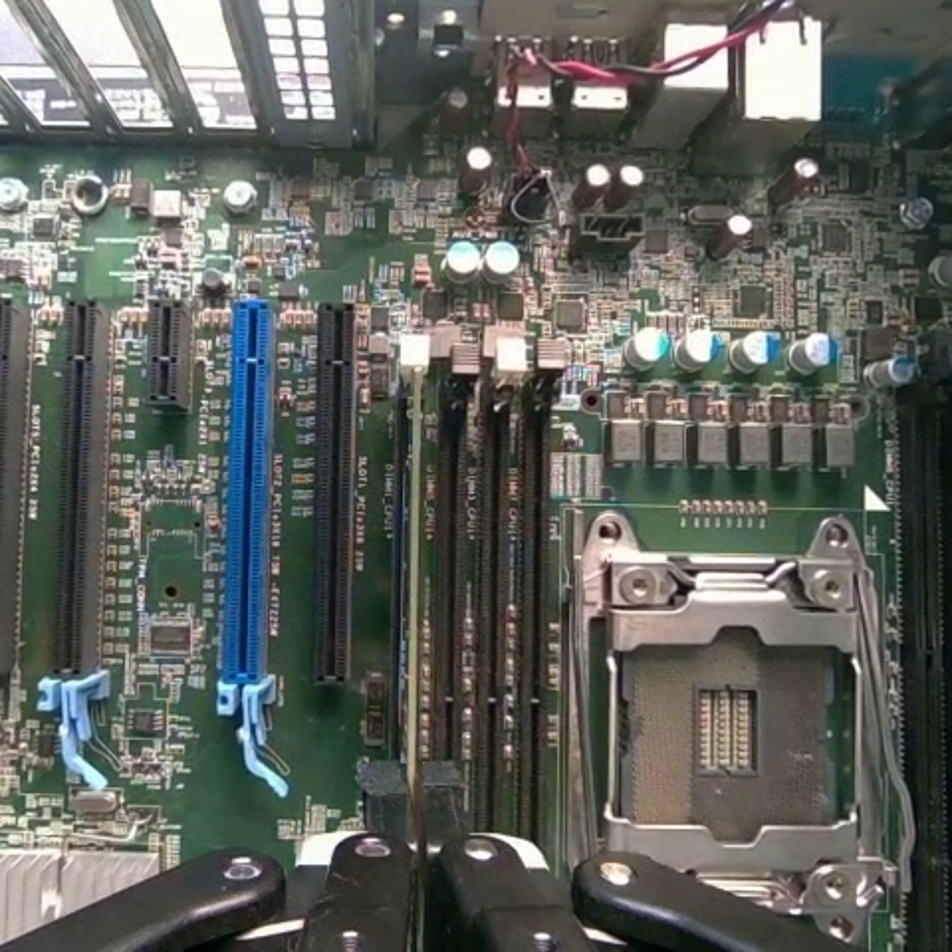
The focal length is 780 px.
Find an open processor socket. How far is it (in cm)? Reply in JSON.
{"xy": [724, 722], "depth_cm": 18.8}
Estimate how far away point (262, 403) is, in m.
0.186
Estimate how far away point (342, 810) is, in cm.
18.9
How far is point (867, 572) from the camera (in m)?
0.189
